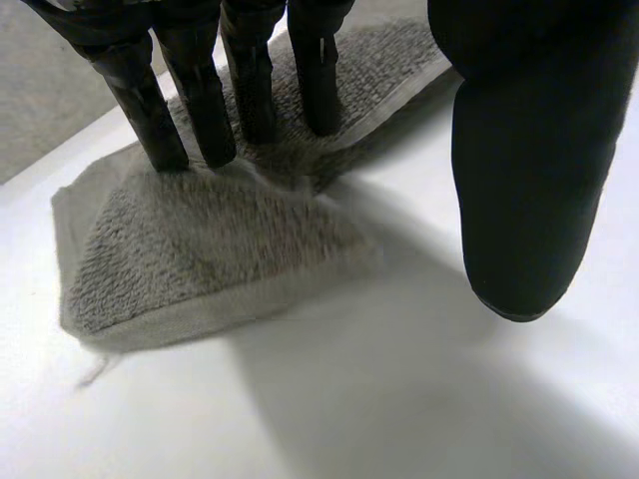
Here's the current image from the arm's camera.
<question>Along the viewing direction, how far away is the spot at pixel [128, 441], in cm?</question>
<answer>15.9</answer>
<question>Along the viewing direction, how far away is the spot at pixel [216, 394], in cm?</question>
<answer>16.0</answer>
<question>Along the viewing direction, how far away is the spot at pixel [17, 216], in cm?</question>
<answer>42.2</answer>
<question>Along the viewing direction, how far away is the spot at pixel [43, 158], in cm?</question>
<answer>60.6</answer>
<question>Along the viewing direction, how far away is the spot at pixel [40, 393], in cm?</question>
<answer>19.4</answer>
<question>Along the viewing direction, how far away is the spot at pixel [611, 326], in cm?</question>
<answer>13.5</answer>
